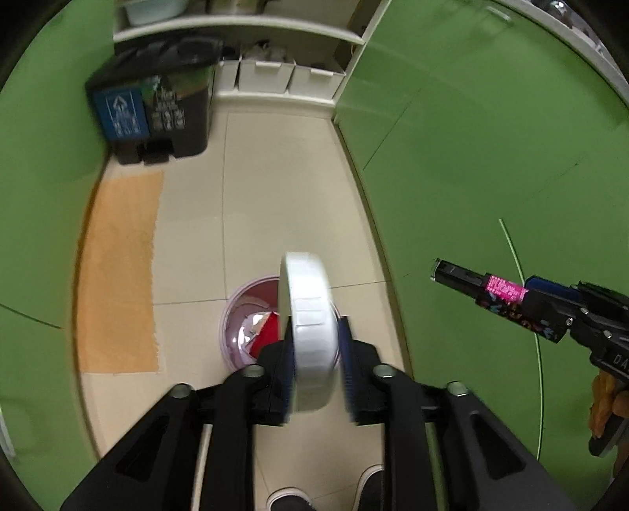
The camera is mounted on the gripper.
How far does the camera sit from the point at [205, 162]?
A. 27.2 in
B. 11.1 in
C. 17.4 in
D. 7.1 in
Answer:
A. 27.2 in
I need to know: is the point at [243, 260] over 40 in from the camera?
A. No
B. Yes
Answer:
A. No
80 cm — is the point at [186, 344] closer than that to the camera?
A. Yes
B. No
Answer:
A. Yes
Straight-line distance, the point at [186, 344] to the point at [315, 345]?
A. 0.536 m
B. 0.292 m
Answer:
A. 0.536 m
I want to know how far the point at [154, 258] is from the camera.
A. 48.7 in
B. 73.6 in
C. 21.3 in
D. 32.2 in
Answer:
C. 21.3 in
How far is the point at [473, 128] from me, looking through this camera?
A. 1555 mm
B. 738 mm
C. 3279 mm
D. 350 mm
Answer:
D. 350 mm
